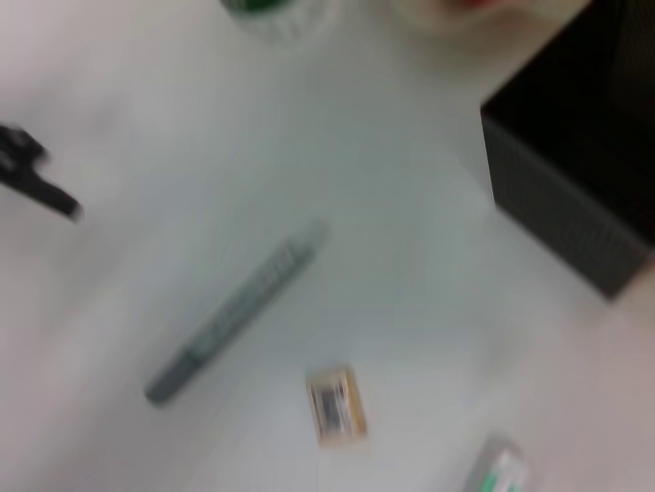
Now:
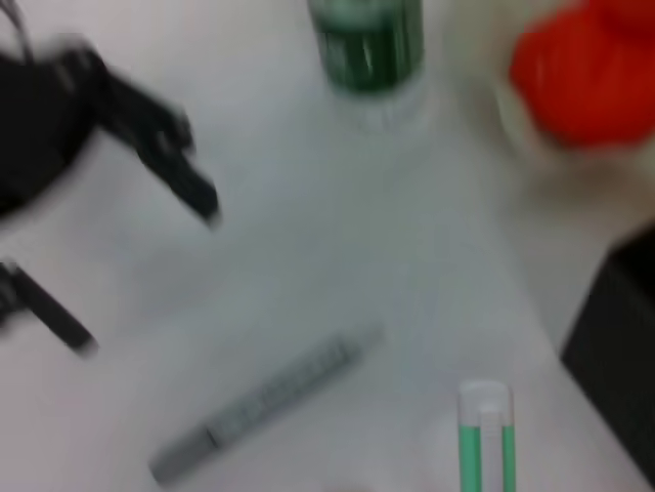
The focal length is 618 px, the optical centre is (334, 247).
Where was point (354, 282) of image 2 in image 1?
[290, 182]
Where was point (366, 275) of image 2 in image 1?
[300, 172]
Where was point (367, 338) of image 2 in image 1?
[314, 233]
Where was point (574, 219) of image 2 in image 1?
[489, 61]
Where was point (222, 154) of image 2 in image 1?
[133, 84]
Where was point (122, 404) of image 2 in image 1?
[107, 349]
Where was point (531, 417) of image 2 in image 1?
[477, 268]
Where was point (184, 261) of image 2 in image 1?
[126, 203]
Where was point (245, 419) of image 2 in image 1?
[217, 336]
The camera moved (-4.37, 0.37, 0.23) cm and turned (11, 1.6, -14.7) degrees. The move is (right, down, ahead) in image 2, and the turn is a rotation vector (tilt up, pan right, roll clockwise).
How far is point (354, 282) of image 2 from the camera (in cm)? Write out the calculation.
Same point in image 1: (290, 182)
Lens distortion: small
With the camera's turn undone = (290, 182) rotated by (-11, -1.6, 14.7) degrees = (276, 288)
Shift in x = 276 - 354 = -78 px
Pixels from centre = 276 - 334 = -58 px
Depth = (focal length × move right - pixels from centre × move ahead) / shift = (618 × (-4.37) - (-58) × 0.23) / (-78) = (-2700.66 - (-13.34)) / (-78) = -2687.32 / (-78) = 34.5 cm
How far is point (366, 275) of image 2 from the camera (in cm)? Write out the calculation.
Same point in image 1: (300, 172)
Lens distortion: small
With the camera's turn undone = (300, 172) rotated by (-11, -1.6, 14.7) degrees = (288, 281)
Shift in x = 288 - 366 = -78 px
Pixels from centre = 288 - 334 = -46 px
Depth = (focal length × move right - pixels from centre × move ahead) / shift = (618 × (-4.37) - (-46) × 0.23) / (-78) = (-2700.66 - (-10.58)) / (-78) = -2690.08 / (-78) = 34.5 cm
